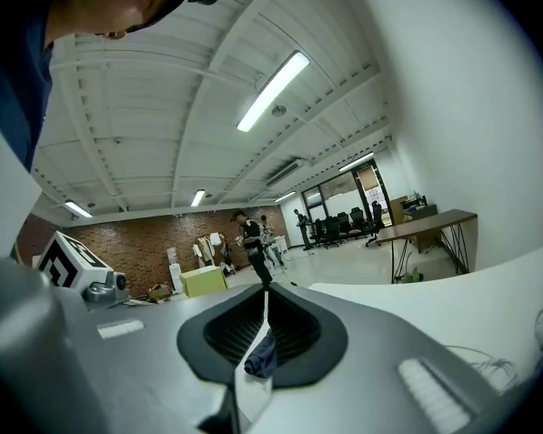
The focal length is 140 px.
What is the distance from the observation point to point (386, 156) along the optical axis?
3508mm

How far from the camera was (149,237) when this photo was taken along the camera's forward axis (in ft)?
10.94

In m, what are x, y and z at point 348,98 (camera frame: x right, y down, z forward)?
(1.363, -2.072, 1.803)

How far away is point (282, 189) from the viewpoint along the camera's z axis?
17.683 feet

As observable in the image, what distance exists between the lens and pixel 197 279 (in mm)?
1789

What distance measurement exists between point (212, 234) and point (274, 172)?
282.8cm

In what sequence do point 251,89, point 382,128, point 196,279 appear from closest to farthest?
point 251,89, point 196,279, point 382,128

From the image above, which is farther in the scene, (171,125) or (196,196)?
(196,196)

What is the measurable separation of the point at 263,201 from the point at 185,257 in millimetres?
3408

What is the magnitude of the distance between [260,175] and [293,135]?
1.97m

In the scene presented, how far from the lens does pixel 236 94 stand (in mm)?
1430

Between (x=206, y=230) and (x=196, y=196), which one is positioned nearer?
(x=196, y=196)

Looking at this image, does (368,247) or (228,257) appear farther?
(228,257)

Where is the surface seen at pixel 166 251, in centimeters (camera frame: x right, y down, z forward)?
(-314.5, 104.3, 350.2)

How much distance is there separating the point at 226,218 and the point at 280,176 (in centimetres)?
259.4

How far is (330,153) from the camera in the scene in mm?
3576

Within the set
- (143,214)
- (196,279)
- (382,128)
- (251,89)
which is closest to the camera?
(251,89)

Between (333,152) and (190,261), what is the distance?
5.41 metres

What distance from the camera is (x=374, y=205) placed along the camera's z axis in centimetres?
321.2

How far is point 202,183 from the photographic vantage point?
140.99 inches

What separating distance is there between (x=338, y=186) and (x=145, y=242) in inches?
259.72

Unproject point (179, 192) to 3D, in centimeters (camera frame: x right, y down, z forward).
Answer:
(-254.4, -68.5, 338.5)

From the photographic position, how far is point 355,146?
3.59 m
